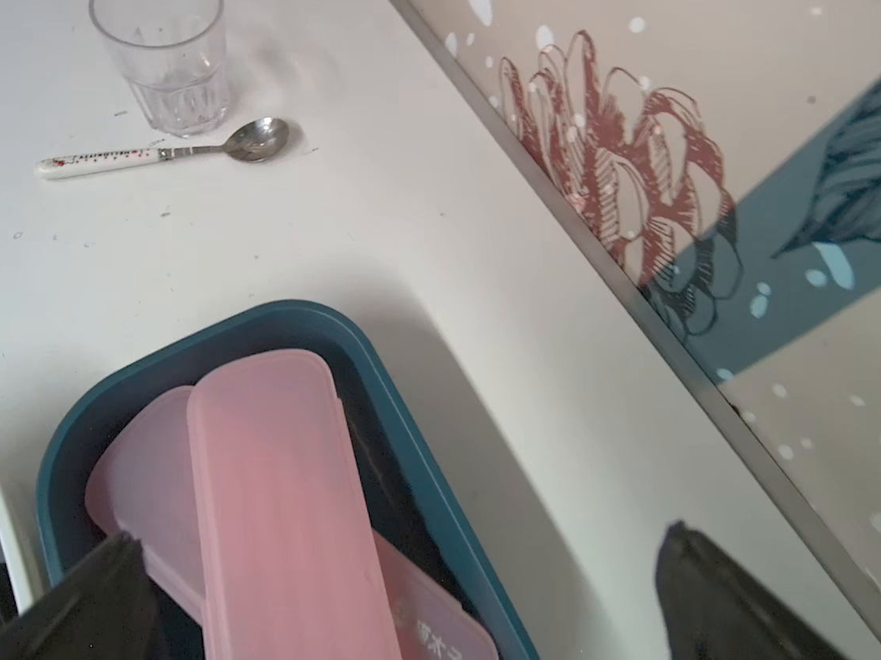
Ignoring sideways offset, the pink cases at (281,525) are ahead of the fingertips along the tool axis by 10.9 cm.
